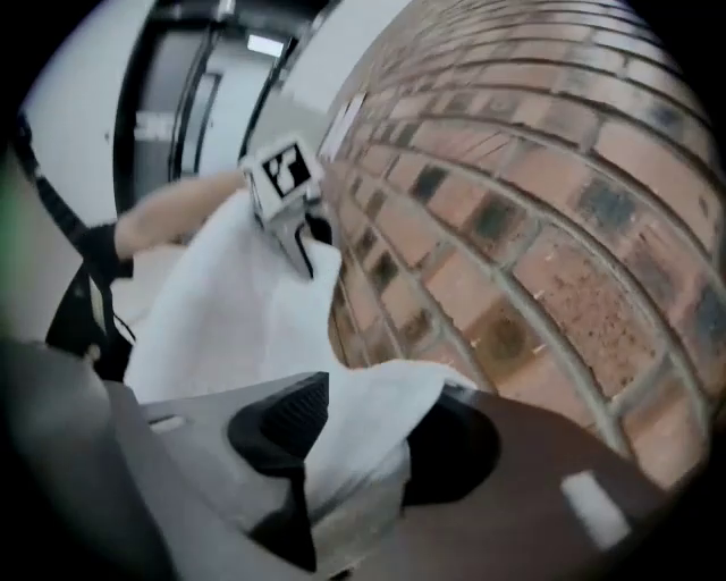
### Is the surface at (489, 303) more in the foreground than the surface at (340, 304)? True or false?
True.

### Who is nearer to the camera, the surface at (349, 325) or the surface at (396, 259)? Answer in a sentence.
Between the surface at (349, 325) and the surface at (396, 259), the one more in the foreground is the surface at (396, 259).

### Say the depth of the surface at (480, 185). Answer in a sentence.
The surface at (480, 185) appears at a camera distance of 123 millimetres.

